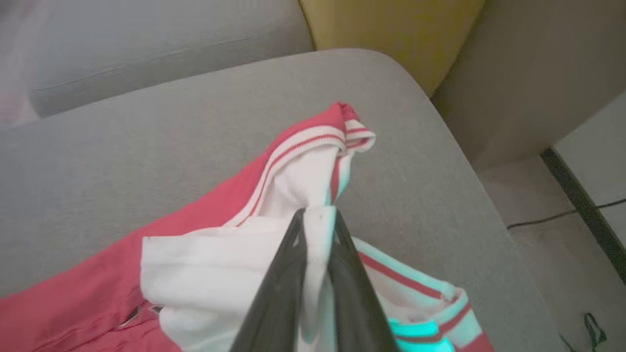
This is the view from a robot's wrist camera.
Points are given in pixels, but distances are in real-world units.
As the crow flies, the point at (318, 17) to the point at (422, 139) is 0.330 meters.
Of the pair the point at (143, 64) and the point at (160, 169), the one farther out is the point at (143, 64).
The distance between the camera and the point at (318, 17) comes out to 0.433 meters.
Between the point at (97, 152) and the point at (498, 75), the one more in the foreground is the point at (97, 152).
